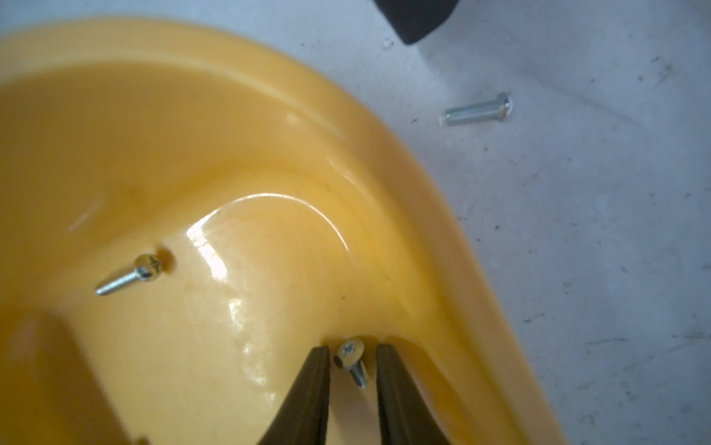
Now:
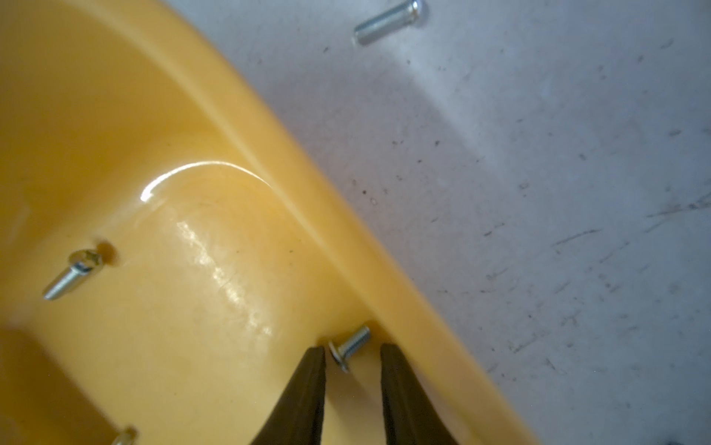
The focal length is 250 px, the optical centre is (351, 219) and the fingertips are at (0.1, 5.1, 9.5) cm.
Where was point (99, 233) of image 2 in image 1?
[163, 240]
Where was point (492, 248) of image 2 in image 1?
[529, 335]
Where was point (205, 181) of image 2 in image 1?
[277, 214]
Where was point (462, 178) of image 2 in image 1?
[513, 264]
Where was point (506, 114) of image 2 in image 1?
[563, 216]
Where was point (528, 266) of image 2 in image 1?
[559, 359]
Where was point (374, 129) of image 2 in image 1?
[443, 202]
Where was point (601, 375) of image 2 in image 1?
out of view
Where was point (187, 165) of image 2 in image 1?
[265, 194]
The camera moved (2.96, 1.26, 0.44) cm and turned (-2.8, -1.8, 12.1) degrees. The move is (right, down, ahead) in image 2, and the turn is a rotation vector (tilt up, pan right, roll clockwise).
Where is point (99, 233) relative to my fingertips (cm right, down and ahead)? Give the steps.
Match in image 1: (163, 240)
Lens distortion: small
Corrected for the turn = (163, 240) rotated by (2.8, 1.8, -12.1) degrees = (183, 264)
Shift in x = 183 - 99 = 84 px
Pixels from centre = 183 - 351 = -168 px
Depth = (focal length × move right - pixels from centre × move ahead) / shift = (250 × 2.96 - (-168) × 0.44) / 84 = (740 - (-73.92)) / 84 = 813.92 / 84 = 9.7 cm
Right of the camera = (x - centre x) × depth / focal length = (99 - 351) × 9.7 / 250 = -9.8 cm
Down from the camera = (y - centre y) × depth / focal length = (233 - 219) × 9.7 / 250 = 0.5 cm
Offset = (right, down, depth) - fingertips = (-9.8, 0.5, 9.7) - (0.1, 5.1, 9.5) = (-9.9, -4.6, 0.2) cm
Would the fingertips close on that exact spot? no
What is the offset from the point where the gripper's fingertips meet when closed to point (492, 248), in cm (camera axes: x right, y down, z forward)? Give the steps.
Match in image 1: (529, 335)
Lens distortion: small
Corrected for the turn = (529, 335) rotated by (2.8, 1.8, -12.1) degrees = (557, 283)
Shift in x = 557 - 492 = 65 px
Pixels from centre = 557 - 351 = 206 px
Depth = (focal length × move right - pixels from centre × move ahead) / shift = (250 × 2.96 - 206 × 0.44) / 65 = (740 - 90.64) / 65 = 649.36 / 65 = 10.0 cm
Right of the camera = (x - centre x) × depth / focal length = (492 - 351) × 10.0 / 250 = 5.6 cm
Down from the camera = (y - centre y) × depth / focal length = (248 - 219) × 10.0 / 250 = 1.2 cm
Offset = (right, down, depth) - fingertips = (5.6, 1.2, 10.0) - (0.1, 5.1, 9.5) = (5.5, -3.9, 0.5) cm
Would the fingertips close on that exact spot? no
